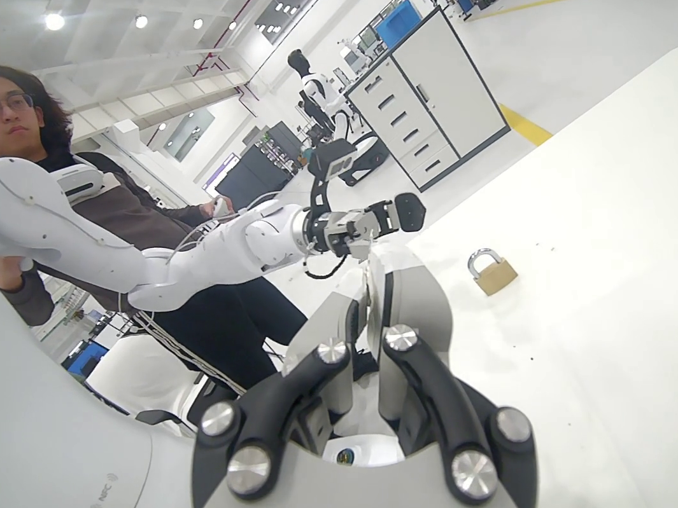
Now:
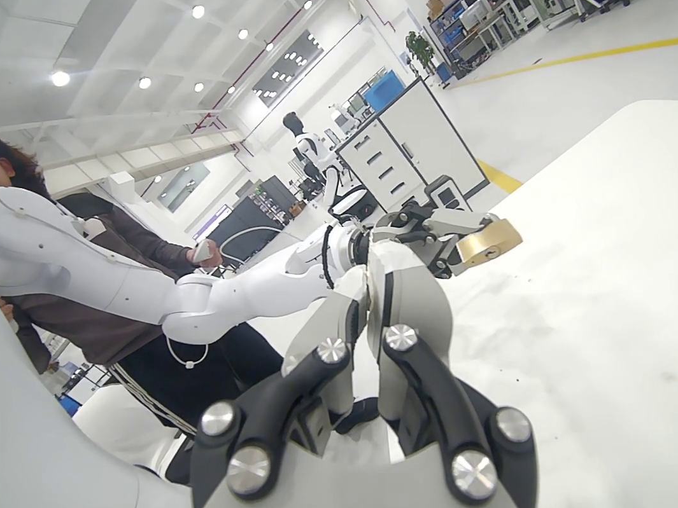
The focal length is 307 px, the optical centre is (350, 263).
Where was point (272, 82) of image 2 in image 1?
[275, 16]
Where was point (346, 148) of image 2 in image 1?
[355, 90]
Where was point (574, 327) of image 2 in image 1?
[598, 306]
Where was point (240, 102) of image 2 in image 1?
[243, 38]
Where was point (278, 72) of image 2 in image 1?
[282, 4]
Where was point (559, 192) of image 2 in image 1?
[593, 148]
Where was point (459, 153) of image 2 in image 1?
[479, 96]
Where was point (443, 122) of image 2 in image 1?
[464, 60]
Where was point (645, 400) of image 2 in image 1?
[670, 393]
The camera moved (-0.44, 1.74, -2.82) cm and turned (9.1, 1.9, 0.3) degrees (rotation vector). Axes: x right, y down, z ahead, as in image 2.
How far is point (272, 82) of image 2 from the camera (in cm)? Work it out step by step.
In image 1: (275, 16)
Lens distortion: too large to triangulate
Depth ≈ 586.0 cm
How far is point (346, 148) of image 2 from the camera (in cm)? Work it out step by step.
In image 1: (355, 90)
Lens distortion: small
Corrected for the turn = (355, 90) rotated by (-9.1, -1.9, -0.3) degrees = (344, 149)
Parallax in x = 344 - 346 = -2 px, too small to triangulate
Depth ≈ 198.9 cm
